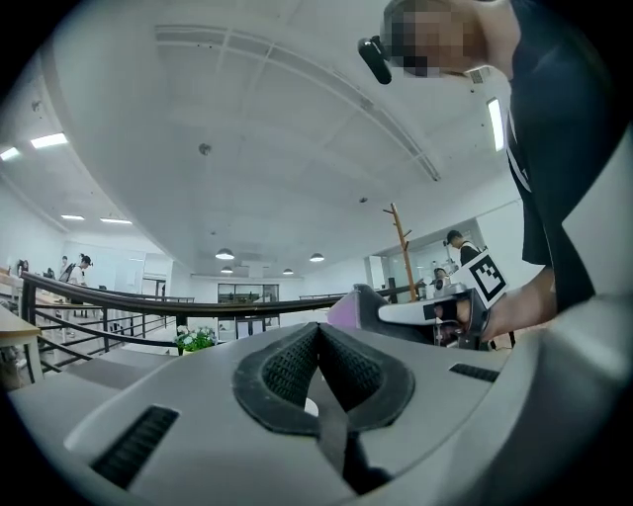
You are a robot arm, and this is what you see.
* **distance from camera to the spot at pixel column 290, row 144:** 2.4 metres.
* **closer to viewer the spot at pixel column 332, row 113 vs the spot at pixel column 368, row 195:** The spot at pixel column 332, row 113.
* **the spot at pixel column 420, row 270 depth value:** 4.7 metres.
